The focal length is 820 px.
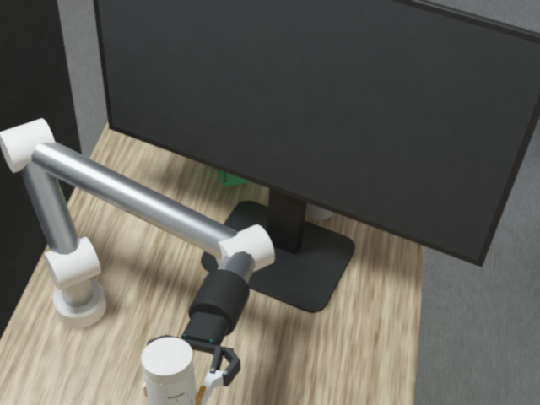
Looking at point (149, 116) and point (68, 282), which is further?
point (149, 116)

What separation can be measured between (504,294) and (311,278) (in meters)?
1.27

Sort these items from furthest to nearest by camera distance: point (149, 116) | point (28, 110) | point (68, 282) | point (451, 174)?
point (28, 110) → point (149, 116) → point (68, 282) → point (451, 174)

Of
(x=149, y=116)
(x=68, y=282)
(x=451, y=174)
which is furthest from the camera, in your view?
(x=149, y=116)

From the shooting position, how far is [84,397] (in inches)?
45.26

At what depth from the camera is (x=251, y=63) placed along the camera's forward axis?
108.8cm

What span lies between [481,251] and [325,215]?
33.3cm

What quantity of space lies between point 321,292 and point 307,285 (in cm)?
2.4

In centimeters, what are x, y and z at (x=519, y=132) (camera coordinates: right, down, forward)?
(29.9, -8.3, 97.6)

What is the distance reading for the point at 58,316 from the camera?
1224 millimetres

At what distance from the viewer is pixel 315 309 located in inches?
49.73

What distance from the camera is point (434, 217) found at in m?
1.13

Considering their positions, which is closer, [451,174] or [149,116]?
[451,174]

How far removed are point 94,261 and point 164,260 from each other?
185 mm

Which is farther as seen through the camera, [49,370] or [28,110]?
[28,110]

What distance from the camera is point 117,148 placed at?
1.50 m

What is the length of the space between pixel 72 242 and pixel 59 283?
61mm

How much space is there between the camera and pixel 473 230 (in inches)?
43.83

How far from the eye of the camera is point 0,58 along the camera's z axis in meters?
1.55

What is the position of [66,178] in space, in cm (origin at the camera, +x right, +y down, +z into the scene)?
(-27.8, -3.3, 111.4)

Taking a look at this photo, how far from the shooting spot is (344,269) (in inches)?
52.03

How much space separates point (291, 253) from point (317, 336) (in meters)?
0.16

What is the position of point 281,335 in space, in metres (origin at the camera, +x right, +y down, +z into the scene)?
(0.017, 0.202, 1.238)
